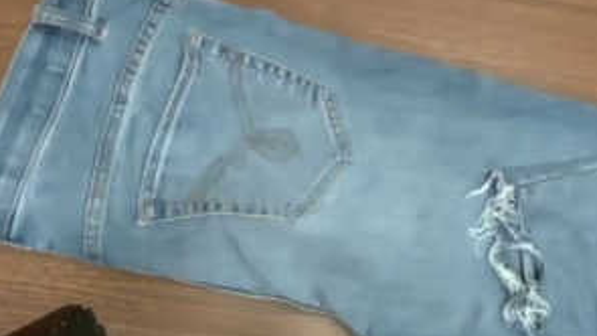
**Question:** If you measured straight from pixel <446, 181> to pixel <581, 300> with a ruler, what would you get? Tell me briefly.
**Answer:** 5.9 inches or so.

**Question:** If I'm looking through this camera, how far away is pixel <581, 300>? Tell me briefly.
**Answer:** The depth is 20.4 inches.

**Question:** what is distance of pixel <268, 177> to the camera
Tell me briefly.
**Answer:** Approximately 20.7 inches.

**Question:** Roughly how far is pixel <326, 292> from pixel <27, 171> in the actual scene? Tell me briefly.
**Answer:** Just about 9.2 inches.

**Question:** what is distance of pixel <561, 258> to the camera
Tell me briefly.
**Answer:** Depth: 20.6 inches.

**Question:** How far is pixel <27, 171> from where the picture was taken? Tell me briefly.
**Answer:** 20.4 inches or so.

